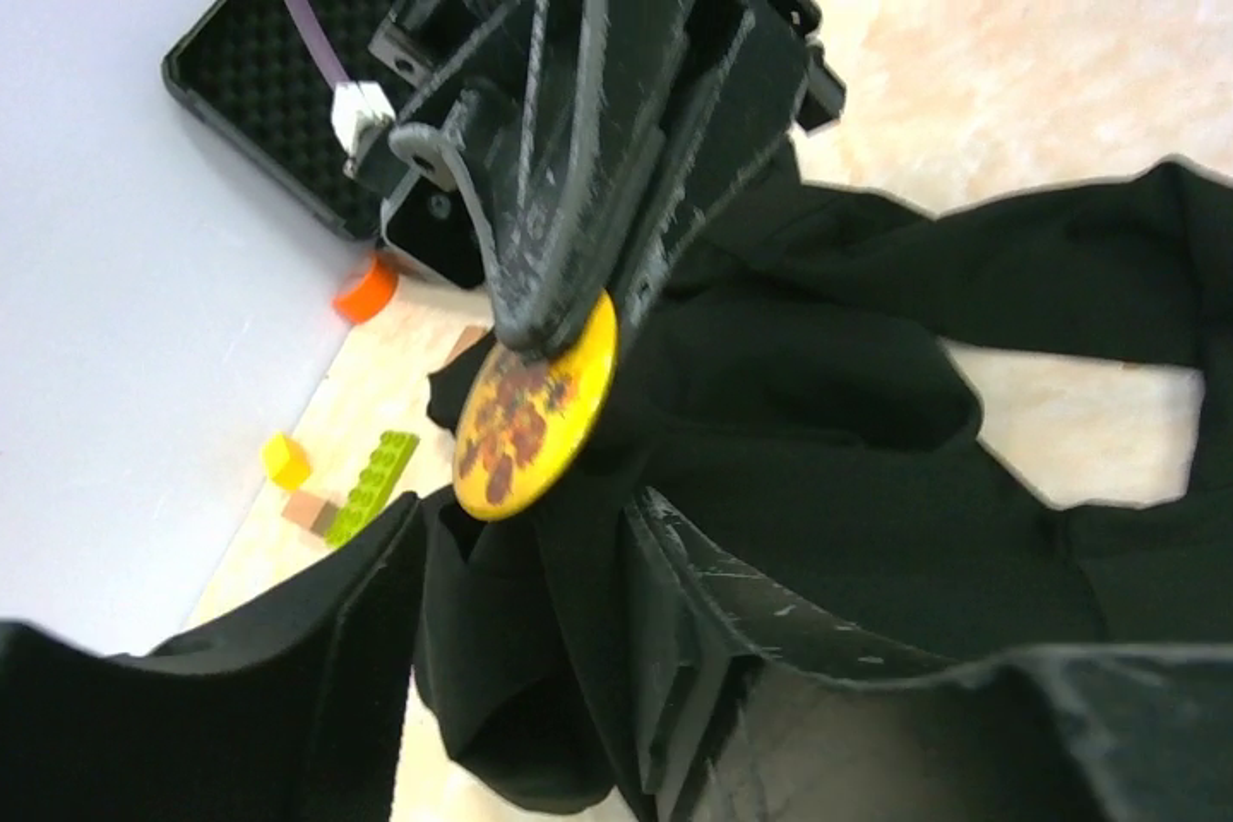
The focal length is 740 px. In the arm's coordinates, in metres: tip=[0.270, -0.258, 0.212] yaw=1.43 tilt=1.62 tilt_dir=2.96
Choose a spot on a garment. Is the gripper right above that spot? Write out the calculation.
Garment: pixel (790, 415)
Where the gripper would land: (527, 507)
Offset right in the image ≈ 0.023 m
Offset up in the image ≈ 0.128 m
Image right, in the arm's axes = (cos(yaw), sin(yaw)) = (cos(1.43), sin(1.43)) = (0.140, 0.990)
Image up, in the arm's axes = (-sin(yaw), cos(yaw)) = (-0.990, 0.140)
Move = offset right × image right + offset up × image up = 0.023 × (0.140, 0.990) + 0.128 × (-0.990, 0.140) = (-0.123, 0.041) m
Target = tip + move = (0.270, -0.258) + (-0.123, 0.041) = (0.147, -0.217) m
Distance to move = √((-0.123)² + 0.041²) = 0.130 m
Lined up (within 0.02 m)? 0.130 ≥ 0.02, so no
